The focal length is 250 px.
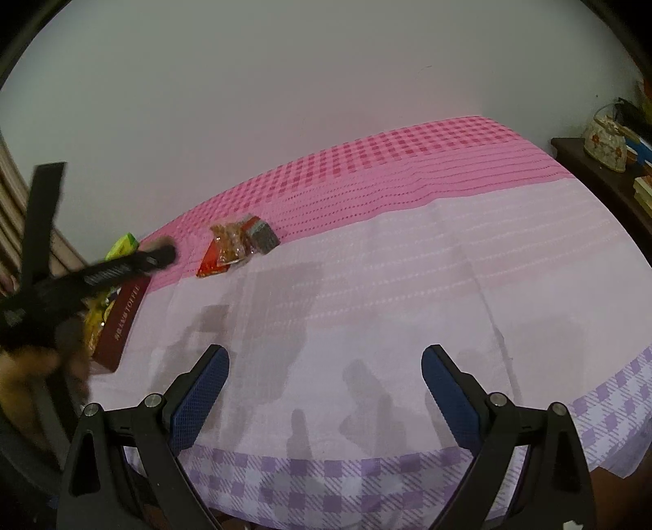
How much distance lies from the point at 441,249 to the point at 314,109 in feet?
1.364

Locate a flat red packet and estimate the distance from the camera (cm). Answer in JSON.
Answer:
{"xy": [210, 263], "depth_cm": 34.2}

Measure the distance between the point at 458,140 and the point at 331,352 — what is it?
416mm

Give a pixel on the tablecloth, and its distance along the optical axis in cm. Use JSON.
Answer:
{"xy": [408, 294], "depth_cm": 20.6}

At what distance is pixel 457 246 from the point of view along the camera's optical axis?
0.219 metres

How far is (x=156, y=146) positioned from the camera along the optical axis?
458mm

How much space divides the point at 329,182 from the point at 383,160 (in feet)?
0.327

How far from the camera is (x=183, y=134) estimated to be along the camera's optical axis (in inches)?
17.71

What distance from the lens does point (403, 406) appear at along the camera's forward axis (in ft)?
0.490

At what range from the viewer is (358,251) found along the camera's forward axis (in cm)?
26.0

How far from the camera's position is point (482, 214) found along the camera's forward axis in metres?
0.232

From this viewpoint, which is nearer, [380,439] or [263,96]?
[380,439]

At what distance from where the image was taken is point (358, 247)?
0.867ft

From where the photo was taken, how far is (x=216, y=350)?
0.097 meters

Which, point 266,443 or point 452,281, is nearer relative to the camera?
point 266,443

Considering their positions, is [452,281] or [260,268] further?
[260,268]

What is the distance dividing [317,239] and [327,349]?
0.145 m

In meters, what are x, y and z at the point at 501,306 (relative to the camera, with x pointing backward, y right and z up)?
(-0.165, 0.138, -0.023)

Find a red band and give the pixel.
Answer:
(250, 223)

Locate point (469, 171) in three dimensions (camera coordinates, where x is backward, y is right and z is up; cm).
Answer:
(-29.0, 19.9, 15.0)
